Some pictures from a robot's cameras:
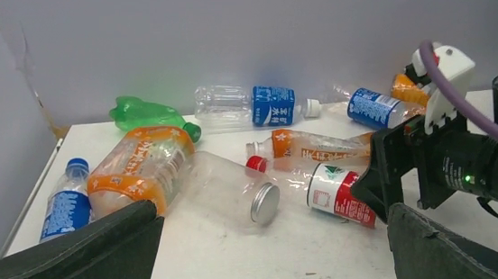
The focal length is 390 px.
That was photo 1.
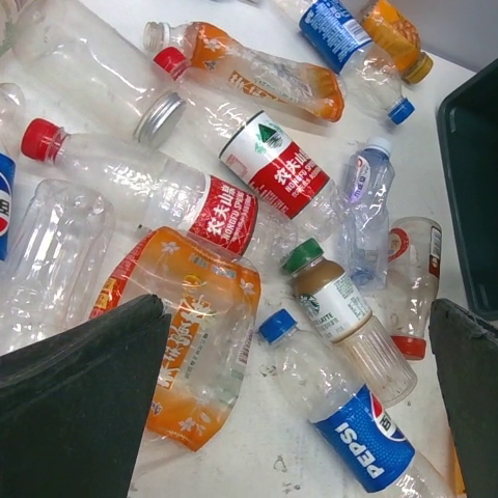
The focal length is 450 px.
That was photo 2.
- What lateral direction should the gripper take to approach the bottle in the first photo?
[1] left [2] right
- 1
